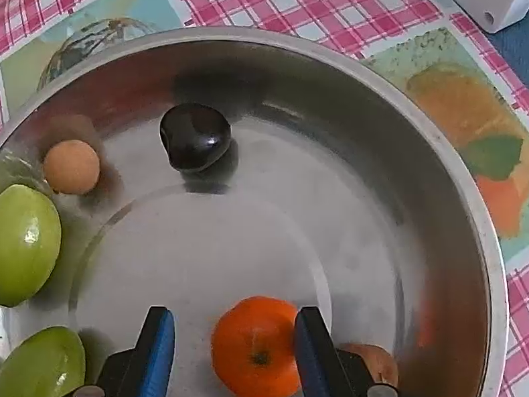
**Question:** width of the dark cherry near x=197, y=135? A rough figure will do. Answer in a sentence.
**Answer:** The real width of the dark cherry near x=197, y=135 is roughly 0.03 m.

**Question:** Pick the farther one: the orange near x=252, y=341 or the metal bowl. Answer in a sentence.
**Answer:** From the camera's viewpoint, the farther of the orange near x=252, y=341 and the metal bowl is the metal bowl.

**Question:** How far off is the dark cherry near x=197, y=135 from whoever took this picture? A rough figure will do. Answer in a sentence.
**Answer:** Seen from the camera, the dark cherry near x=197, y=135 lies at a depth of 0.16 m.

